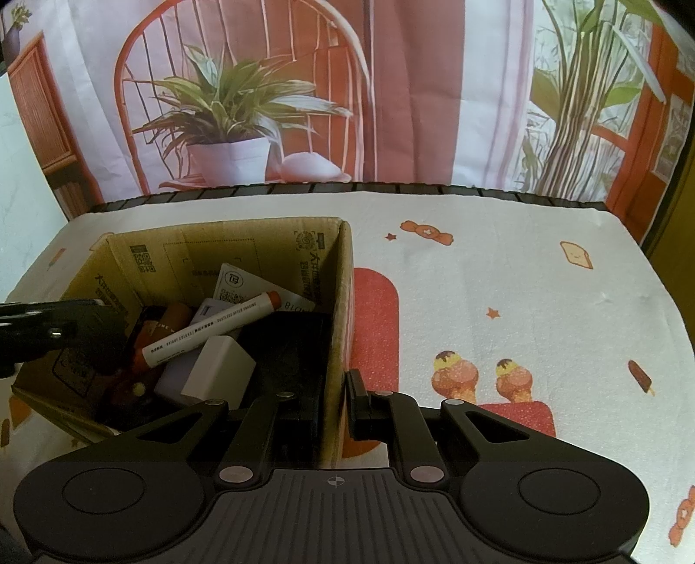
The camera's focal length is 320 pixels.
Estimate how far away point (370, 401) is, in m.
0.10
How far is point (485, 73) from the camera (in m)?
0.31
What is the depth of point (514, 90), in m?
0.32
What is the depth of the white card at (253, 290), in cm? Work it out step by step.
True size ≈ 7.0 cm
Edges: (217, 280), (315, 309)
Size in pixels = √((315 − 217)² + (309 − 280)²) = 102 px
Distance from the camera = focal length × true size / size in pixels = 320 × 7.0 / 102 = 22.0 cm
